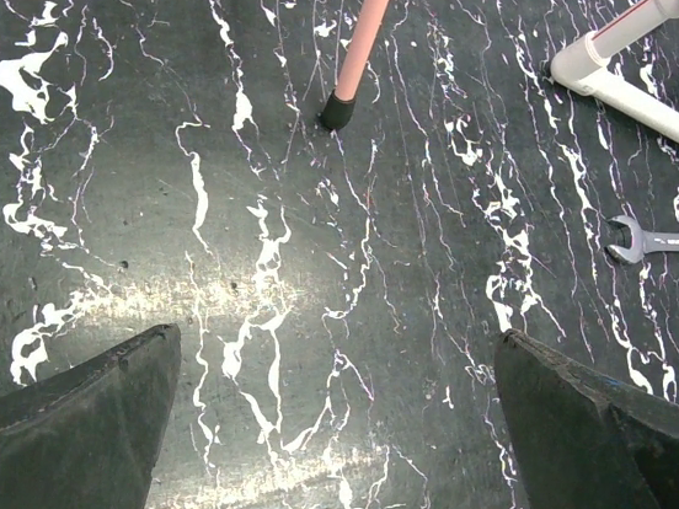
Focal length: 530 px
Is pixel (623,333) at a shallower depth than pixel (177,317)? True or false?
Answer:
false
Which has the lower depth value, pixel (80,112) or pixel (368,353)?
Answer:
pixel (80,112)
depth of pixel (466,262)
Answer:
41.4 cm
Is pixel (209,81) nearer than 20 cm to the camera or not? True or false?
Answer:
false
